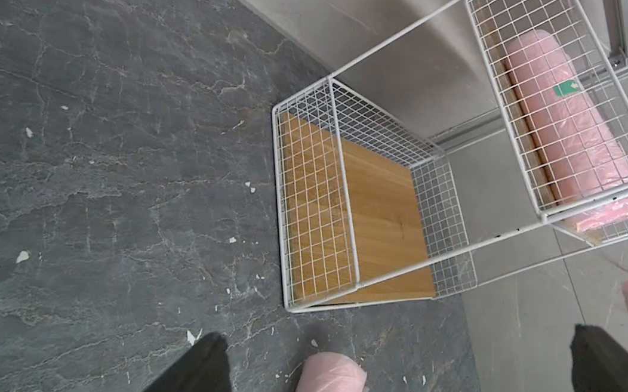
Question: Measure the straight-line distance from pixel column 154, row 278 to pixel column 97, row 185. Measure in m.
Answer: about 0.069 meters

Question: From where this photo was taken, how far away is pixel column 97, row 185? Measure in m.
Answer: about 0.304 meters

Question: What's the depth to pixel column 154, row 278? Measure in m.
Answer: about 0.314 meters

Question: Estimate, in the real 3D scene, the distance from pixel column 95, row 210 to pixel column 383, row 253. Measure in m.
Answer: about 0.330 meters

